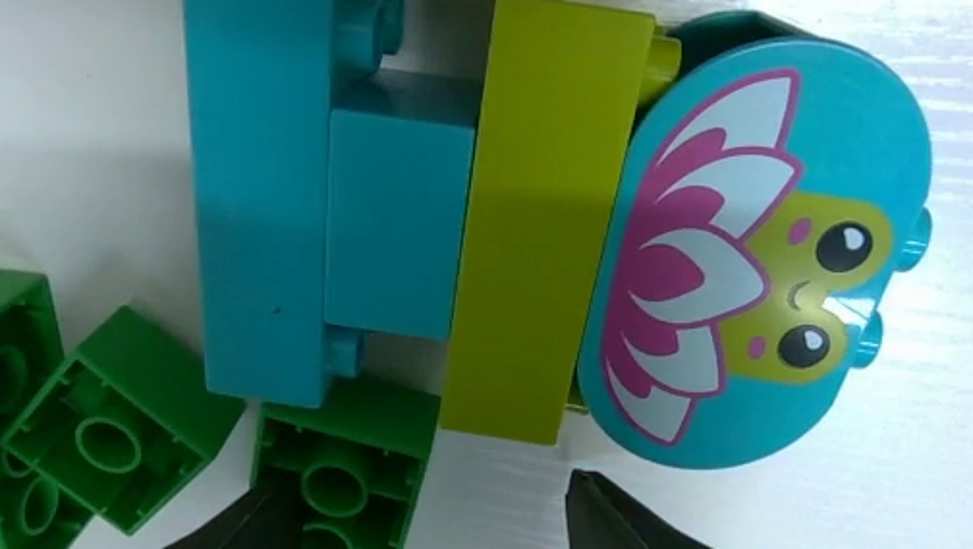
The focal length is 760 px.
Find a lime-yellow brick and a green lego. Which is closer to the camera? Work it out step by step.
Lime-yellow brick: at (578, 57), depth ≈ 9.1 cm
Green lego: at (122, 426), depth ≈ 14.0 cm
Depths: 9.1 < 14.0
Closer: lime-yellow brick
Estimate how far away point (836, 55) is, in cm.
8.7
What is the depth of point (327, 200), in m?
0.10
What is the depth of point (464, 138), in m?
0.10
